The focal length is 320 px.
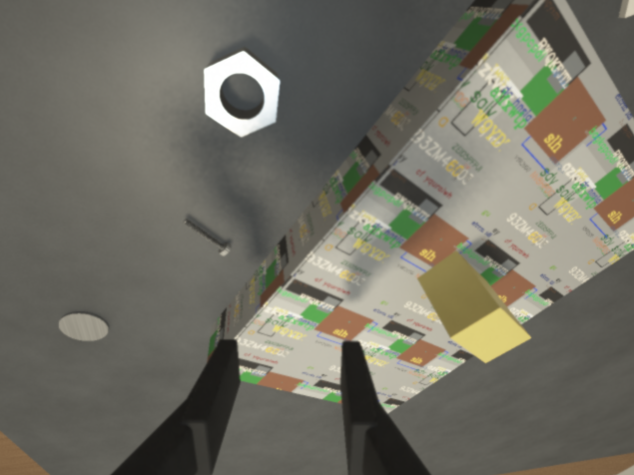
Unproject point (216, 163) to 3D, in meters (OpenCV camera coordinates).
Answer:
(-0.046, -0.034, 0.146)

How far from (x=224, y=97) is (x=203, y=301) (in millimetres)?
122

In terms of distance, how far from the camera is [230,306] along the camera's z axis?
198 millimetres

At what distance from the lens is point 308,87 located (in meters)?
0.132

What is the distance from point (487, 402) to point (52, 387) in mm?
404

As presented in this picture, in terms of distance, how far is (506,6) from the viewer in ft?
0.346

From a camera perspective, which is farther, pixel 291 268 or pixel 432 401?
pixel 432 401

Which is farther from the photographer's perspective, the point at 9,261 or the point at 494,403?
the point at 494,403

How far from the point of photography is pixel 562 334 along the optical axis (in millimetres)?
288

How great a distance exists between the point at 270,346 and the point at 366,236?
0.087 meters

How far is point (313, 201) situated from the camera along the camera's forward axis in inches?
6.48

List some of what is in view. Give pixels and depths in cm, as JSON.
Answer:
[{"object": "block", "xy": [471, 308], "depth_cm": 13.5}, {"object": "book", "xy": [440, 182], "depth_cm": 13.0}, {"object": "nut", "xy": [228, 111], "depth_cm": 12.3}, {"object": "coin", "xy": [84, 325], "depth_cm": 19.2}, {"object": "bolt", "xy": [219, 244], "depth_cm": 16.8}]

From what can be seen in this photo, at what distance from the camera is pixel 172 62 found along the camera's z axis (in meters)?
0.120

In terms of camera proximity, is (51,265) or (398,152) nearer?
(398,152)

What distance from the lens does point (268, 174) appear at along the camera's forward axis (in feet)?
0.501

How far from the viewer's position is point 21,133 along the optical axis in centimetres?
12.7

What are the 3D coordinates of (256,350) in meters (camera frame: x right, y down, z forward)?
(-0.034, 0.063, 0.180)

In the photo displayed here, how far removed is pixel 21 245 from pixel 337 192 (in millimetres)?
156
